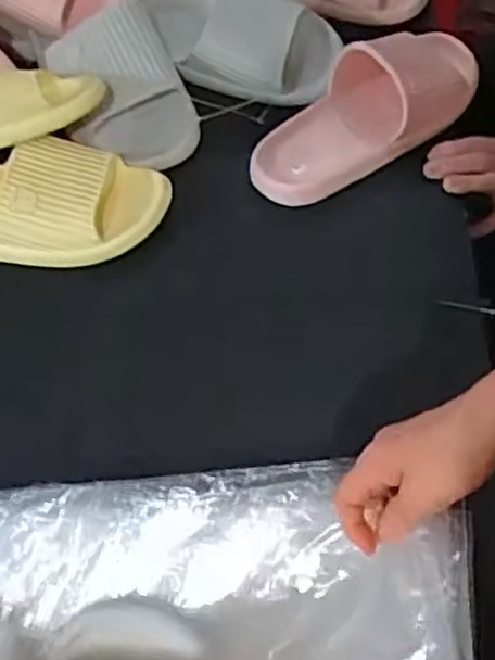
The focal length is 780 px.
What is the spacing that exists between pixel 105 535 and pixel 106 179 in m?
0.314

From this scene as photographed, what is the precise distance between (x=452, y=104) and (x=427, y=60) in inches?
2.39

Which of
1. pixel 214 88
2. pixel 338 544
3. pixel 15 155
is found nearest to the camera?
pixel 338 544

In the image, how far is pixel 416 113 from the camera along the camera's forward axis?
70.3cm

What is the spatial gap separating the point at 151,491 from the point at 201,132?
36.3cm

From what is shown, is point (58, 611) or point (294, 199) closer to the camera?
point (58, 611)

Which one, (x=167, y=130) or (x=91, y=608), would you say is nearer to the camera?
(x=91, y=608)

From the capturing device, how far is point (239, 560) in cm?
49.0

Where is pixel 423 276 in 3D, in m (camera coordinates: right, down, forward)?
(0.154, -0.047, 0.670)

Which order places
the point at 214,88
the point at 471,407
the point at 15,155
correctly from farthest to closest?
1. the point at 214,88
2. the point at 15,155
3. the point at 471,407

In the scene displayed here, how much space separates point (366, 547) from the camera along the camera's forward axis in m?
0.470

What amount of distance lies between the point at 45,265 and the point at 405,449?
0.370 metres

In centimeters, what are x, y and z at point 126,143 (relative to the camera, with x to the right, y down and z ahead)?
(-11.2, -17.4, 72.8)

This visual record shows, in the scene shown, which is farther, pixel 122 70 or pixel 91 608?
pixel 122 70

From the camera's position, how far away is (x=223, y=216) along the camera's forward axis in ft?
2.240

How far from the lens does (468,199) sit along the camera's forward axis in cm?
69.4

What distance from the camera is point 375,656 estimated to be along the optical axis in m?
0.454

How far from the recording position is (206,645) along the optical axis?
46.5 centimetres

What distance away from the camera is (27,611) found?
49.8cm

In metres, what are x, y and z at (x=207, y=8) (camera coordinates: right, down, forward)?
(-0.040, -0.331, 0.792)

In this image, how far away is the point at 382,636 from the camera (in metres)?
0.459

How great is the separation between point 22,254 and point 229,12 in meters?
0.336

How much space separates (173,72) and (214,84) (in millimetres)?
49
